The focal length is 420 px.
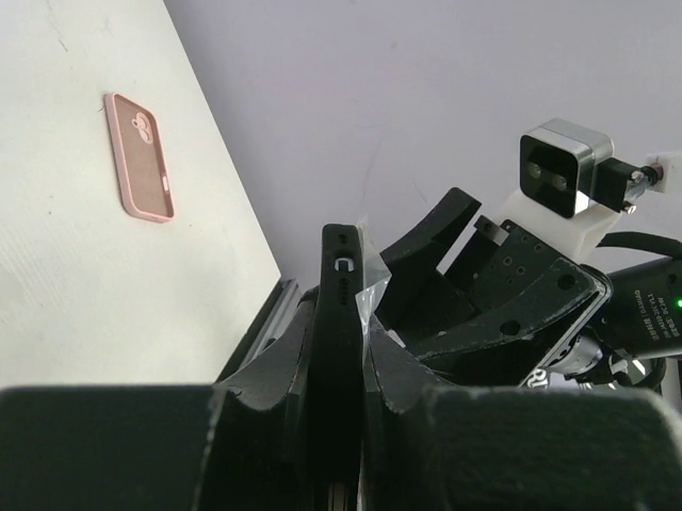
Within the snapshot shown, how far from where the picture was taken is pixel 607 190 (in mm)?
209

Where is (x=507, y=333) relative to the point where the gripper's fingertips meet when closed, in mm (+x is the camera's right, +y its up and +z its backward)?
(80, -17, -50)

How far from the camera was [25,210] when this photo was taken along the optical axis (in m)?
0.344

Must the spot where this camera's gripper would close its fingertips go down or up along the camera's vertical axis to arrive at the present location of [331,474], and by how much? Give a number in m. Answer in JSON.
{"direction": "down", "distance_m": 0.032}

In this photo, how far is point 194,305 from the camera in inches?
21.03

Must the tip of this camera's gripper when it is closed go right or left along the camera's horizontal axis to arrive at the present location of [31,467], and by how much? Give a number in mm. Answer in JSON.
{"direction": "left", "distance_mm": 21}

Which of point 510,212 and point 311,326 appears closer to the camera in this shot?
point 311,326

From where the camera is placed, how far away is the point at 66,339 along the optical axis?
0.350 m

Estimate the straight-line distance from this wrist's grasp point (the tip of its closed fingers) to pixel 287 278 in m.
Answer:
0.754

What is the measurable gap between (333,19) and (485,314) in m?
0.658

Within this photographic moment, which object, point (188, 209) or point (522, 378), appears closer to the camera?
point (522, 378)

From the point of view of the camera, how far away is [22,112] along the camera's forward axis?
367 mm

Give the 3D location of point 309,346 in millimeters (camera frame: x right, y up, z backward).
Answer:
(-8, -20, -101)

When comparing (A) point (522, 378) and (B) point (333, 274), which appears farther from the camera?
(A) point (522, 378)

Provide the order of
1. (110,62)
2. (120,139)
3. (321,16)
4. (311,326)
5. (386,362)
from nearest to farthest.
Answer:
(386,362), (311,326), (120,139), (110,62), (321,16)

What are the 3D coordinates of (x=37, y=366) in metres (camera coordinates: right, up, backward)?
(-0.237, -0.081, -0.320)

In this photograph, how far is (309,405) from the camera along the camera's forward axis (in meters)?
0.091

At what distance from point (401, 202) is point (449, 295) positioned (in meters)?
0.567

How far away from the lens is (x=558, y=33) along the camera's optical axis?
660 millimetres

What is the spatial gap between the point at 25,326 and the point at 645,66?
0.883m

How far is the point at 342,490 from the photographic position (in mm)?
98

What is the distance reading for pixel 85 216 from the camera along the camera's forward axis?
1.319ft

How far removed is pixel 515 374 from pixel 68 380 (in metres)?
0.342

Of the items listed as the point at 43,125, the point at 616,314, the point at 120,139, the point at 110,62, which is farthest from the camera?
the point at 110,62

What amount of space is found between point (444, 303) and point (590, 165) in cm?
10.7

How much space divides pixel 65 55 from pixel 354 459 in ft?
1.699

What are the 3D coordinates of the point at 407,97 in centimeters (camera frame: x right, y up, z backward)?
(11.1, 28.7, -72.7)
